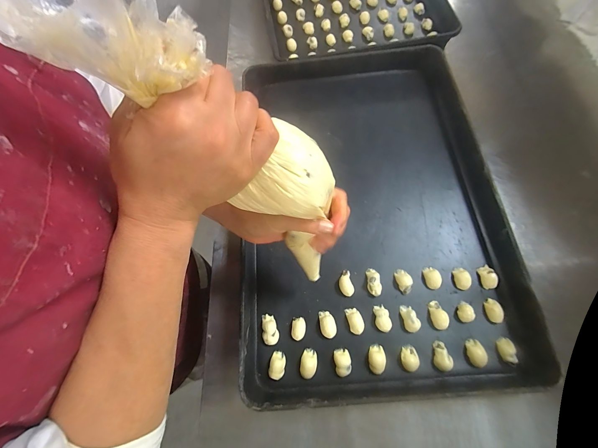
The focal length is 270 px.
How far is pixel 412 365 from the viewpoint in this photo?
1.185 ft

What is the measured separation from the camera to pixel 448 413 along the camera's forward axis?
1.127ft

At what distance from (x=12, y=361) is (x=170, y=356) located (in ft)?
0.300

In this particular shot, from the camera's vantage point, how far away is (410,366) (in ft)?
1.185

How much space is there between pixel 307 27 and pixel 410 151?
0.396 m

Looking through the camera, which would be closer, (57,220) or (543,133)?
(57,220)

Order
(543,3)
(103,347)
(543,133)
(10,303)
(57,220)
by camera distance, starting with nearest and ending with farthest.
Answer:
(10,303) < (57,220) < (103,347) < (543,133) < (543,3)

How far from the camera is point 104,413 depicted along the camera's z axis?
17.5 centimetres

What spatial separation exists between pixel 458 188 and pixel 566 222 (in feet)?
0.512

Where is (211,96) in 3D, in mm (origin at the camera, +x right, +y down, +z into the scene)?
(-56, -82, 175)

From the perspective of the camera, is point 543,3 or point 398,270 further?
point 543,3

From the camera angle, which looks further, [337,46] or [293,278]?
[337,46]

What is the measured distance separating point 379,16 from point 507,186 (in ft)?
1.567

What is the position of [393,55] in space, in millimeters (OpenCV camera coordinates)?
(183, -328, 533)

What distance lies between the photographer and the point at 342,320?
1.308 feet

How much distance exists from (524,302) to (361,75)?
0.483 m

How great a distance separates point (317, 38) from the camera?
0.619m

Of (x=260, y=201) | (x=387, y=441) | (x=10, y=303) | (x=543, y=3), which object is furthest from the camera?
(x=543, y=3)

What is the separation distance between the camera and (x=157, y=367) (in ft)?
0.649

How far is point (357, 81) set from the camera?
55.6 centimetres

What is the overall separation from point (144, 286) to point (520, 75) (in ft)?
2.317

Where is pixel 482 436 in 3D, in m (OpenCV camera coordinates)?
(0.221, 0.256, 0.330)

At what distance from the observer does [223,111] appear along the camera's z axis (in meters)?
0.181
